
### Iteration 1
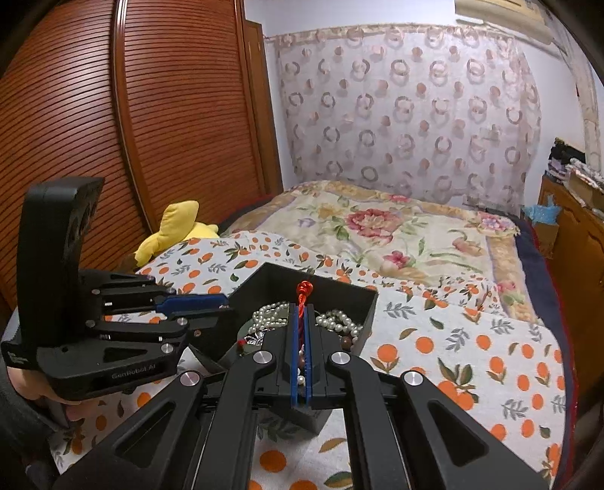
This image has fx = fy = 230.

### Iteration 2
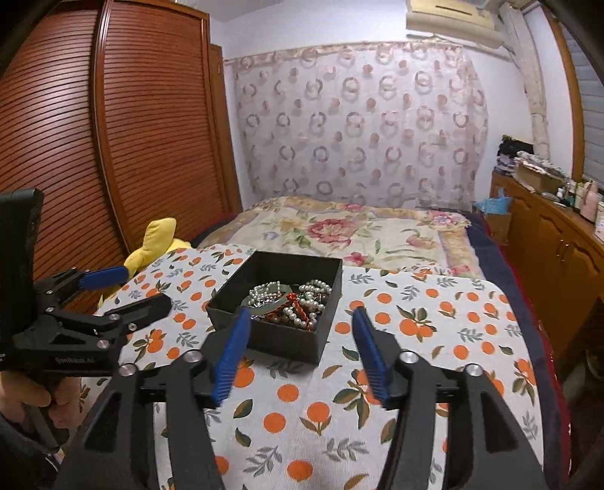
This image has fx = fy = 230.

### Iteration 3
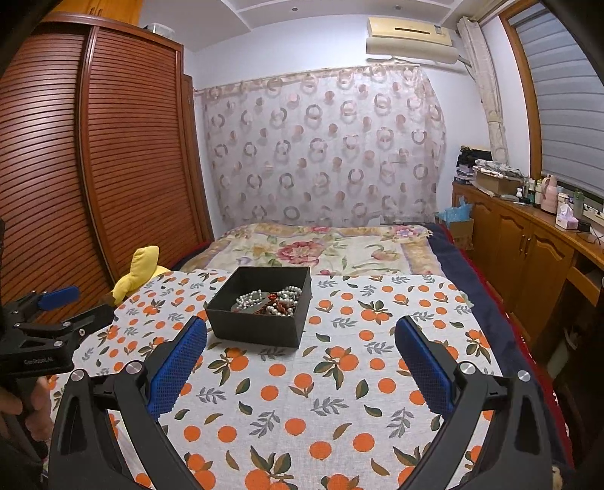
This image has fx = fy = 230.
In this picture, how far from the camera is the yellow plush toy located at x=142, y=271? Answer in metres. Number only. 0.610
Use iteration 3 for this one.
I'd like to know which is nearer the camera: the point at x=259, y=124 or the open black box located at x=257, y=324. open black box located at x=257, y=324
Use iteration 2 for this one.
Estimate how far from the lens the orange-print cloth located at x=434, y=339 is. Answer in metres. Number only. 0.229
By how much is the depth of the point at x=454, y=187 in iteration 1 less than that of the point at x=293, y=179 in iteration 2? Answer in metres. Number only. 0.609
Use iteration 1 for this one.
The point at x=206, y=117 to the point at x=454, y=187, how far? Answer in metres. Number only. 1.833
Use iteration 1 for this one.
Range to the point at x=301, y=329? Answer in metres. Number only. 0.108
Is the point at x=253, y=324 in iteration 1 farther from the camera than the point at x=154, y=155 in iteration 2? no
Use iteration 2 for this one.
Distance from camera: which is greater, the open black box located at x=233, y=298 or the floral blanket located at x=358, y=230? floral blanket
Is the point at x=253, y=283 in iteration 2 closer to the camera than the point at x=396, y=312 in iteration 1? no
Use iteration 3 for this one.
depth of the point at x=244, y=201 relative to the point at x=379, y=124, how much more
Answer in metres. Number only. 0.526
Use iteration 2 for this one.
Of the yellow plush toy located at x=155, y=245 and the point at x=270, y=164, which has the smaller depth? yellow plush toy located at x=155, y=245
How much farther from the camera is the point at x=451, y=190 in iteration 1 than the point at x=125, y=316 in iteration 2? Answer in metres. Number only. 1.473
